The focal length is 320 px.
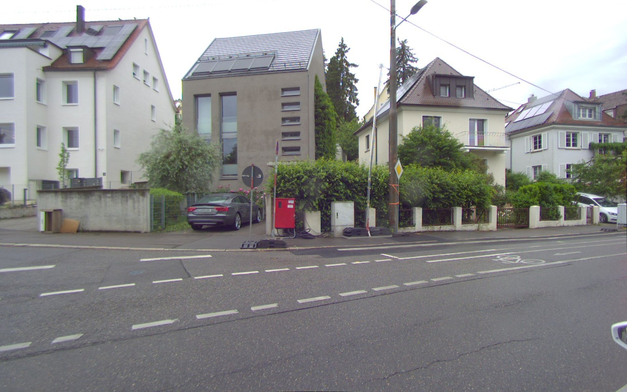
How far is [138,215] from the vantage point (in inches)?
453

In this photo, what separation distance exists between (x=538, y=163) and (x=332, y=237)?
3071 centimetres

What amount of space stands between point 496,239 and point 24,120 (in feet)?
89.5

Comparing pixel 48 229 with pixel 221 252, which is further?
pixel 48 229

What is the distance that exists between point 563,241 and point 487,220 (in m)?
4.37

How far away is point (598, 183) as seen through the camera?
23834 mm

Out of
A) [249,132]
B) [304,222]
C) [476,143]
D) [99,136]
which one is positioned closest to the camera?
[304,222]

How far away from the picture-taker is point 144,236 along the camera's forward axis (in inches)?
395

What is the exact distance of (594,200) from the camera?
22.4 meters

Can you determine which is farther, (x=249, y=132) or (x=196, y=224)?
(x=249, y=132)

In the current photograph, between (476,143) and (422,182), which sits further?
(476,143)

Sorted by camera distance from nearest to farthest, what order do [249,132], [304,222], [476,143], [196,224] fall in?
[304,222] < [196,224] < [249,132] < [476,143]

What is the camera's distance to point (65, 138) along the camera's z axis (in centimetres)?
2229

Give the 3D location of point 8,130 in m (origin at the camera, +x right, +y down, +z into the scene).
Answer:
(-23.90, -5.07, 25.01)

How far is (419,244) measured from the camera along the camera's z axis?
9999 mm

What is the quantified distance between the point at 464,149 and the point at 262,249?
20163mm

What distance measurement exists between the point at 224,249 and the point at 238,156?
37.4 ft

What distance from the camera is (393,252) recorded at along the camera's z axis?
8741 mm

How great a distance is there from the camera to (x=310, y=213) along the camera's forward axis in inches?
442

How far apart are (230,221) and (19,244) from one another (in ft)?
18.7

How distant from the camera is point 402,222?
13.3 metres

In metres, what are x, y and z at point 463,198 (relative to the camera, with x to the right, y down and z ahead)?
(6.96, 0.00, 15.15)

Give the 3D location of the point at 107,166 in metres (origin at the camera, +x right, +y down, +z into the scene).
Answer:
(-14.34, -2.09, 22.11)
